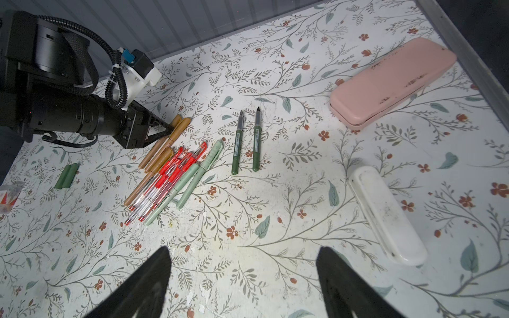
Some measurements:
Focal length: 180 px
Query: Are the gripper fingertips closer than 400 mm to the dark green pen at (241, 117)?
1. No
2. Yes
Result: 2
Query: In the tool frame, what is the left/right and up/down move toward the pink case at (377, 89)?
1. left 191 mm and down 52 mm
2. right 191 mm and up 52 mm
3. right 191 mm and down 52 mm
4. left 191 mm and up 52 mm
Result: 2
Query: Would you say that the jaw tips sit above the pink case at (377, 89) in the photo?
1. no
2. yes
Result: 1
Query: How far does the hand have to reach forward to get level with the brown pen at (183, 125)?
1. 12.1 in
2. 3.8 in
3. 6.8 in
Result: 1
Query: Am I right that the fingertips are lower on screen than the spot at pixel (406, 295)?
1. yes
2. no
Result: 2
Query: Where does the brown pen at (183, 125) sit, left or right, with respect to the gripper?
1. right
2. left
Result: 2
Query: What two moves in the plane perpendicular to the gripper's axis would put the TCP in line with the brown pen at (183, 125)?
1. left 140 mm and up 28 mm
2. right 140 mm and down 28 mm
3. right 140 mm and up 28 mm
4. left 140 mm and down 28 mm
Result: 4
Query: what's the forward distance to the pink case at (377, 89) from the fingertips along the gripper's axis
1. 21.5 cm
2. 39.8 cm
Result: 1
